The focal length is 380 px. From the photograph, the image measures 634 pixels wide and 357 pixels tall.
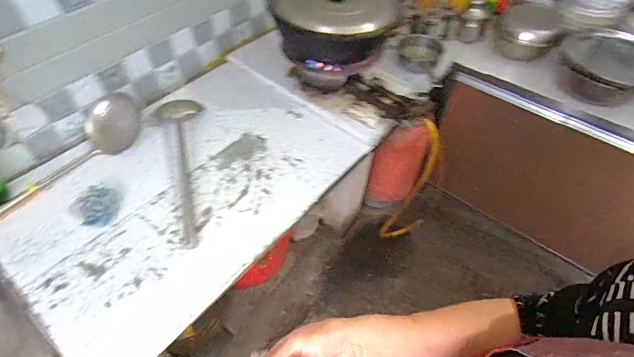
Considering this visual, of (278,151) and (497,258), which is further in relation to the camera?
(497,258)

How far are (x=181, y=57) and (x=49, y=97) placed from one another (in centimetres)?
38.6

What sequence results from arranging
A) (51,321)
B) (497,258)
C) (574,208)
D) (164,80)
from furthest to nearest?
(497,258) → (574,208) → (164,80) → (51,321)

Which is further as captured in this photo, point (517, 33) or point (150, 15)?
point (517, 33)

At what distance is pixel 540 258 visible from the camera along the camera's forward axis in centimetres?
152.4

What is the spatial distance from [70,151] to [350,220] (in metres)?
1.05

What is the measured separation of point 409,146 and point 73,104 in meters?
1.10

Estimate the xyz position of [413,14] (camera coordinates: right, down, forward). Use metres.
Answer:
(0.333, -0.566, 1.298)

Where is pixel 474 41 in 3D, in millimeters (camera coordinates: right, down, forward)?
(549, -475, 1309)

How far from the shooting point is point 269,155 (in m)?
1.02

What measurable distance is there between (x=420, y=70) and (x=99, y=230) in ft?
3.41

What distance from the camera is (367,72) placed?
1.11 m

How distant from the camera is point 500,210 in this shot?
1518mm

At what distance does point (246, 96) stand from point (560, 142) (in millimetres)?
1039

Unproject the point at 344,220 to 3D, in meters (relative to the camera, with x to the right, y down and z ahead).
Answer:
(0.119, 0.180, 1.615)

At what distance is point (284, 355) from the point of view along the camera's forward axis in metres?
0.41

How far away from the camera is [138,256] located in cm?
81.1

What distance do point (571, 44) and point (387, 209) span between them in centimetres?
87.8

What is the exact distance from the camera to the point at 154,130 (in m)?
1.03

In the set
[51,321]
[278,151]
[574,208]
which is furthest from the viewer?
[574,208]

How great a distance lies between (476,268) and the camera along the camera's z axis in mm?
1614

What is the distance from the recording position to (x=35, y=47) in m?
0.86

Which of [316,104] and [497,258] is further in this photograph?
[497,258]
